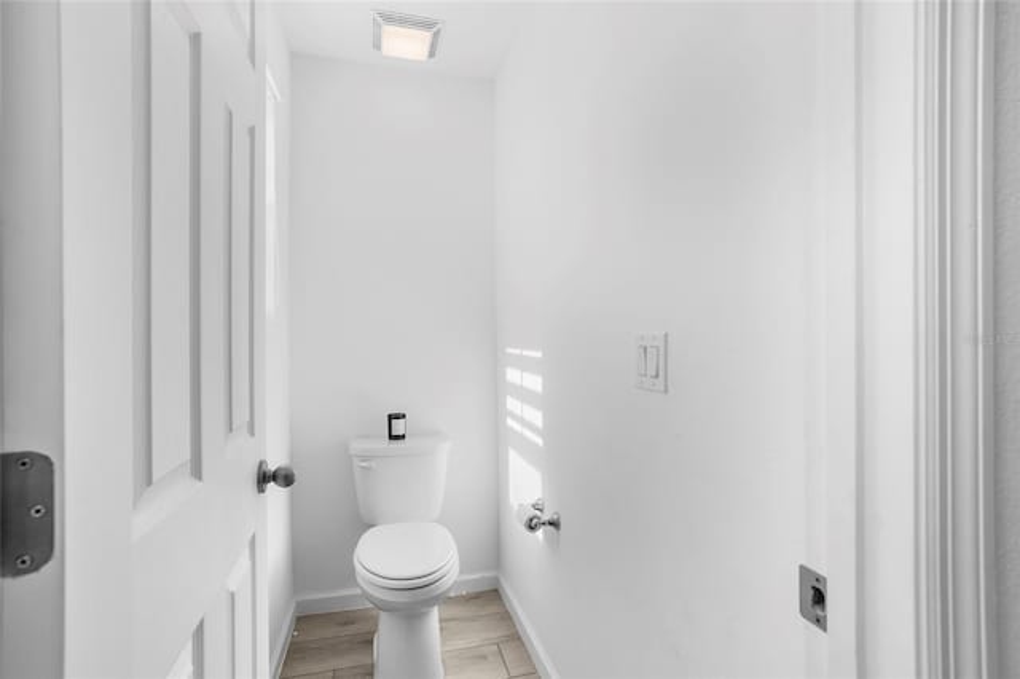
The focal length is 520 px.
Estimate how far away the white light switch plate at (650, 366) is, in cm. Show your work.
Endpoints: (652, 334), (651, 391)
Actual size ≈ 11.3 cm
Apparent size = √((652 − 651)² + (391 − 334)²) = 57 px
Distance from the camera = focal length × actual size / apparent size = 520 × 11.3 / 57 = 103.1 cm
